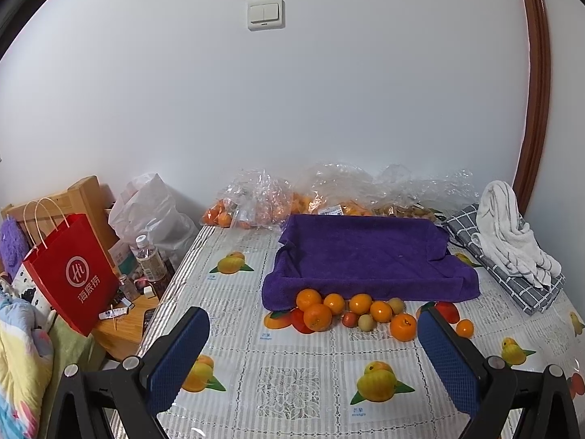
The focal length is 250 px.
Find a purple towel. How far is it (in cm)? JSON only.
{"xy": [381, 257], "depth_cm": 48.9}
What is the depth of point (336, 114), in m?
0.562
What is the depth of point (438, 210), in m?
0.634
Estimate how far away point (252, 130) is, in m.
0.587
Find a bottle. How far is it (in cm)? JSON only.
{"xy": [147, 256], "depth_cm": 48.8}
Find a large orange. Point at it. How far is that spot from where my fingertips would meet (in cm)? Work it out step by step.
Where the fingertips would meet: at (313, 303), depth ~ 13.1 cm
Large orange: at (307, 297), depth ~ 37.6 cm
Ahead = object depth - fingertip depth = 37.6 - 13.1 = 24.5 cm
Right of the fingertips ~ -0.9 cm
Down from the fingertips ~ 5.7 cm
Total distance = sqrt(ahead**2 + right**2 + down**2) = sqrt(24.5**2 + (-0.9)**2 + 5.7**2) = 25.2 cm
